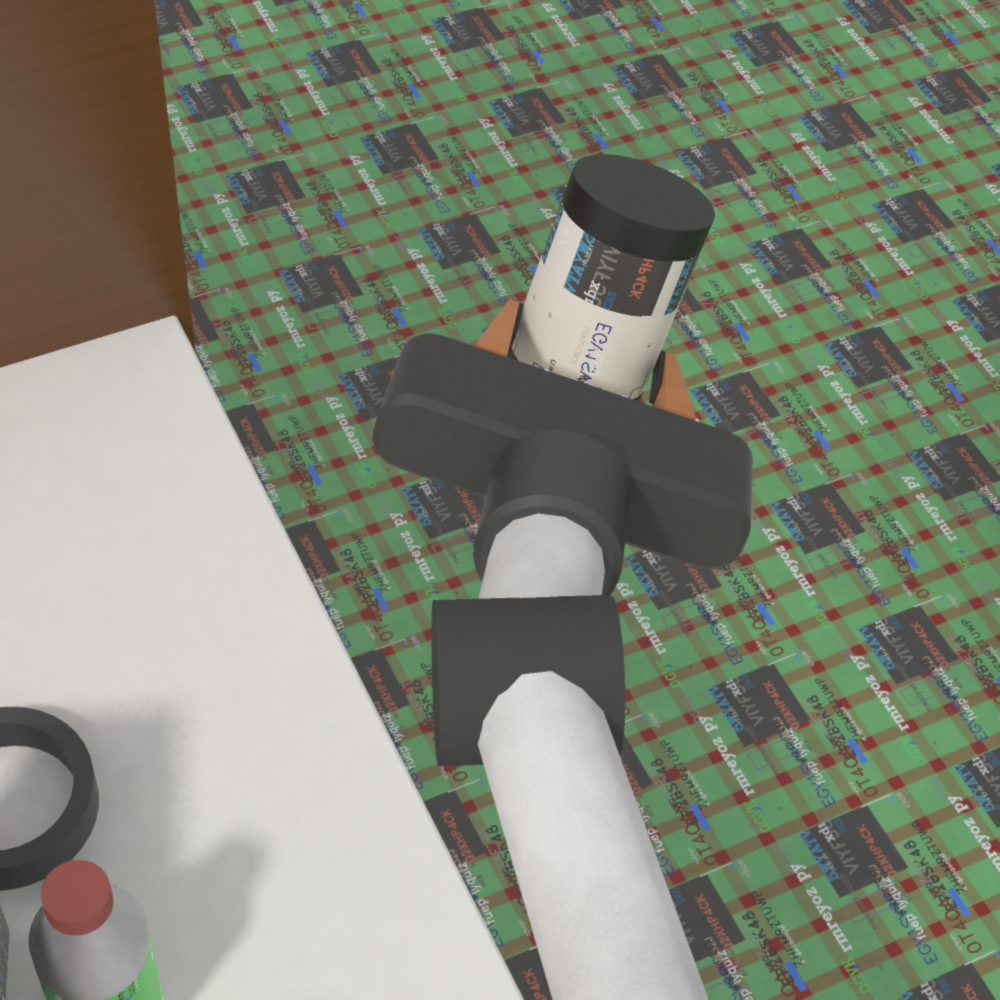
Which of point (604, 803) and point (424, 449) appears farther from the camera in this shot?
point (424, 449)

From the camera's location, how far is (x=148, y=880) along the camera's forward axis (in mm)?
1001

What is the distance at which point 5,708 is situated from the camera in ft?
3.385

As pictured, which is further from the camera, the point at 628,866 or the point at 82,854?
the point at 82,854

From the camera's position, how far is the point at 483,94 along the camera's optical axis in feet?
9.031

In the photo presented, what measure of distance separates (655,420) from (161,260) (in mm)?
526

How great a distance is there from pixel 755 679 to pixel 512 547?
1519mm

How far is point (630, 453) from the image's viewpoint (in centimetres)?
74.8

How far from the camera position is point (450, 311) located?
8.160 feet

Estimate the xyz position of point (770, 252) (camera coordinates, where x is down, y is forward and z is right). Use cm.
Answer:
(-33.2, 258.1, 36.3)

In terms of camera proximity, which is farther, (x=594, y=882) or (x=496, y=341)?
(x=496, y=341)

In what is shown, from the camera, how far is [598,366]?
827mm

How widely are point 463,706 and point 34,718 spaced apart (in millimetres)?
480

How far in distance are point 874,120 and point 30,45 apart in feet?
6.265

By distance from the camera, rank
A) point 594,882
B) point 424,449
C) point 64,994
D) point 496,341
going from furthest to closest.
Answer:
point 64,994 > point 496,341 > point 424,449 > point 594,882

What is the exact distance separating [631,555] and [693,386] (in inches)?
11.12

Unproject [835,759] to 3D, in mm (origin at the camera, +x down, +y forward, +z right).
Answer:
(283, 2099, 366)

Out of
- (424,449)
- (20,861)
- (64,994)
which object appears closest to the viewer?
(424,449)

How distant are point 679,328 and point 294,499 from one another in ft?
1.845

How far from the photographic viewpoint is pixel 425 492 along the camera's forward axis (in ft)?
7.553

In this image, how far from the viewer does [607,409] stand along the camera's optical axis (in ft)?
2.527

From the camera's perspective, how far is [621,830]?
1.872ft

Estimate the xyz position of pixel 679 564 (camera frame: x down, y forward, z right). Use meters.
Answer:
(0.076, 2.253, 0.210)
